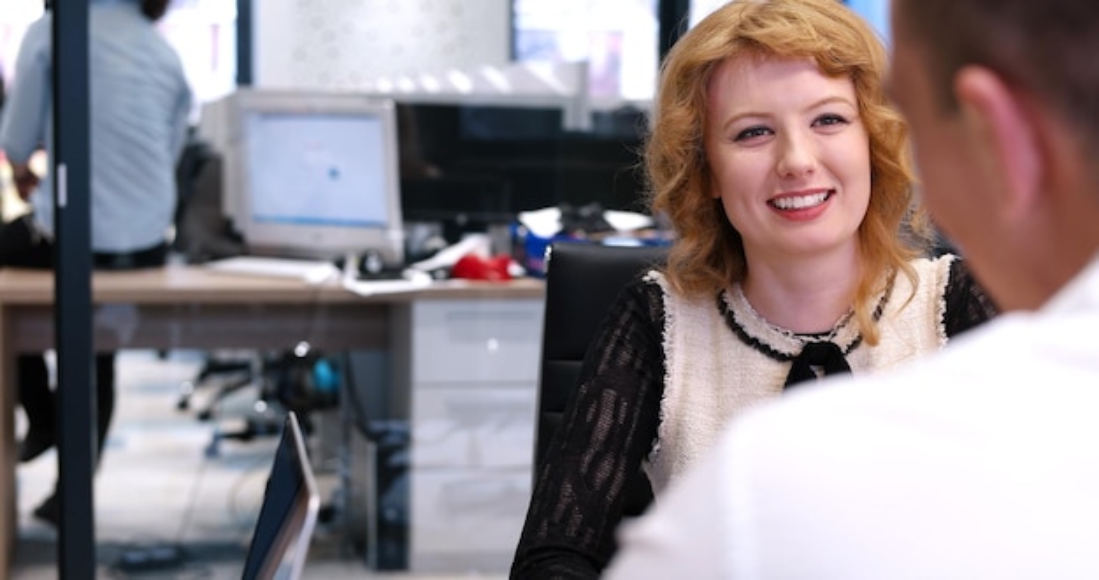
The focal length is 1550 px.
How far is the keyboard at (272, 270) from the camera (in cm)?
422.7
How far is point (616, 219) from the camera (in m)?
4.320
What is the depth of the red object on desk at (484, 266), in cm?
424.6
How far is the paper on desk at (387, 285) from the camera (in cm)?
419.9
